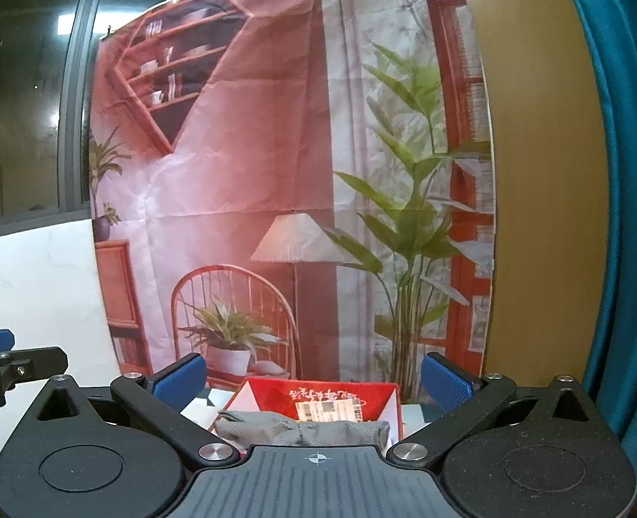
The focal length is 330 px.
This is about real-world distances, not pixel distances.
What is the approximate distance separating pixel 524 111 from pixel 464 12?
31.8cm

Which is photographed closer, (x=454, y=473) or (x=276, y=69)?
(x=454, y=473)

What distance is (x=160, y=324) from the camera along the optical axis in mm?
1008

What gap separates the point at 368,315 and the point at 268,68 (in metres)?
0.717

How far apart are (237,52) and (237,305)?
28.84 inches

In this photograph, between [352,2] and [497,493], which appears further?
[352,2]

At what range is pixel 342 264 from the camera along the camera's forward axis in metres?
0.841

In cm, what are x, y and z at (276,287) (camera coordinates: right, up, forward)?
(-11.5, -7.6, 89.2)

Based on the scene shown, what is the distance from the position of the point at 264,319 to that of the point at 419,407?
0.485m

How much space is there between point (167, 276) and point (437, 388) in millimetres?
1002

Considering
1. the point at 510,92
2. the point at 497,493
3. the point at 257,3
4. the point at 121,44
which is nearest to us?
the point at 497,493

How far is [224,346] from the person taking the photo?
0.966 m

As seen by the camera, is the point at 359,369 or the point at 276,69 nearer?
the point at 276,69

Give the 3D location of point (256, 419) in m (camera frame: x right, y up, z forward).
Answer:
(-0.113, -0.292, 0.548)

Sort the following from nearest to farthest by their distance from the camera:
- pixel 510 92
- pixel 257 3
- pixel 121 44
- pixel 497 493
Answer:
pixel 497 493
pixel 510 92
pixel 257 3
pixel 121 44

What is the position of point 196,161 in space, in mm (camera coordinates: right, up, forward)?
(-348, 283, 878)

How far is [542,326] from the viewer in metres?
0.702

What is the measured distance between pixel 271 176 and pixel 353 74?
13.52 inches

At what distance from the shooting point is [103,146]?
945 mm

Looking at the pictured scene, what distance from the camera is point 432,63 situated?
69.5cm

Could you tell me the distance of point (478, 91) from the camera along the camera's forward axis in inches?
26.81

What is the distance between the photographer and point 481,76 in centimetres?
67.1

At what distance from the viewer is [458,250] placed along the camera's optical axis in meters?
0.767
